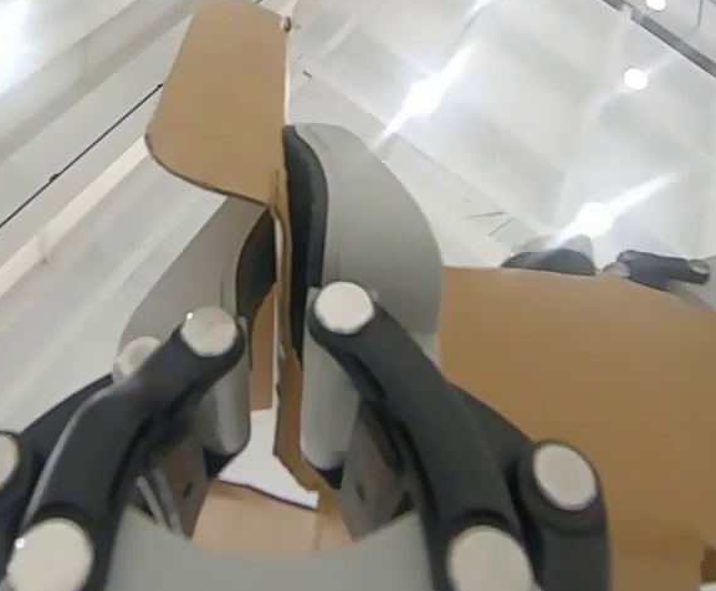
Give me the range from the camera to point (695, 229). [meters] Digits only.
4.88
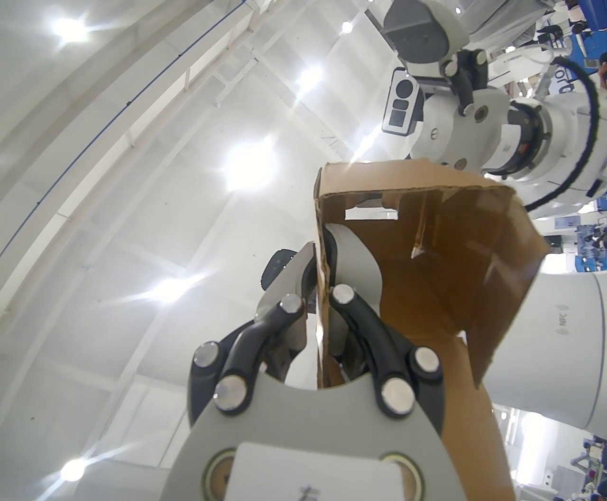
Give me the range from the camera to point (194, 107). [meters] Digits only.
3.59
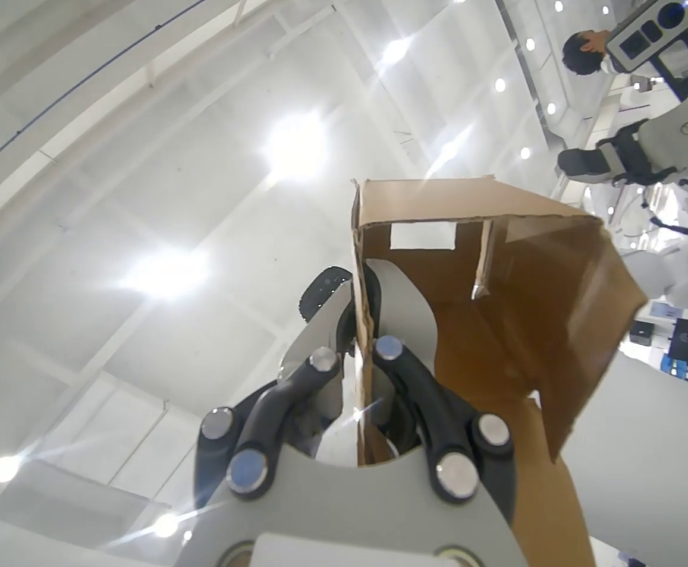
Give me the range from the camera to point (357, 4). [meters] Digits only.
3.42
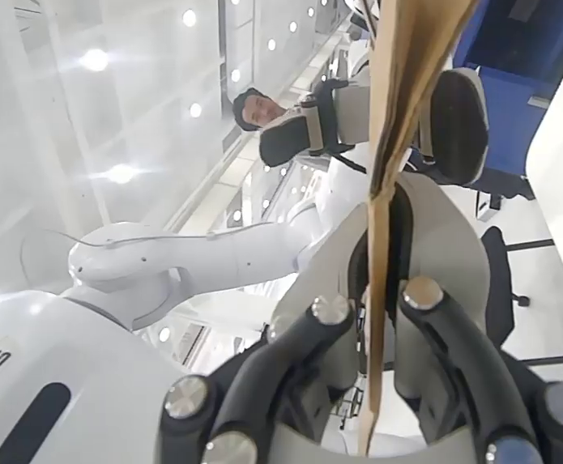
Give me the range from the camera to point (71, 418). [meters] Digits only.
0.34
